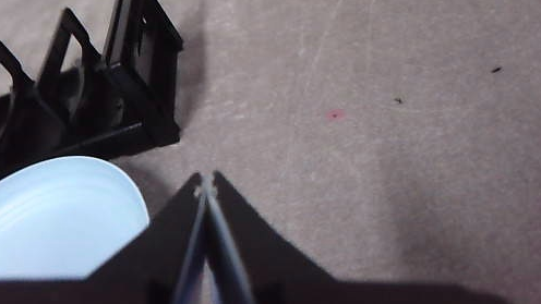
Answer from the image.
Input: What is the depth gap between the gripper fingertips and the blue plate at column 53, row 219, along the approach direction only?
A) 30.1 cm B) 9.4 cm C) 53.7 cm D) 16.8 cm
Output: D) 16.8 cm
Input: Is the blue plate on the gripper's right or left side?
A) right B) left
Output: B) left
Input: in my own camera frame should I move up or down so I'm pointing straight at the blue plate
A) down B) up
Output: A) down
